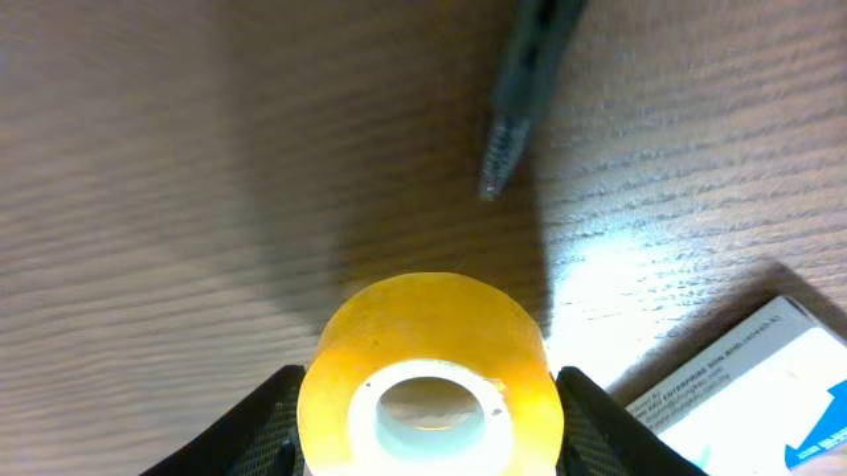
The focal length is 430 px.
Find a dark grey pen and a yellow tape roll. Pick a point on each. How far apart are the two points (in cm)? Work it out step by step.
Dark grey pen: pixel (545, 21), depth ≈ 6.9 cm
Yellow tape roll: pixel (430, 324), depth ≈ 7.8 cm
Offset across the image ≈ 5.4 cm
Depth offset = 7.8 − 6.9 = 0.9 cm
Straight-line distance = √(offset across the image² + depth offset²) = √(5.4² + 0.9²) = 5.5 cm
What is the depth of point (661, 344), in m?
0.10
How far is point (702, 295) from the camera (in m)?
0.10
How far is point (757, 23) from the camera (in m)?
0.07
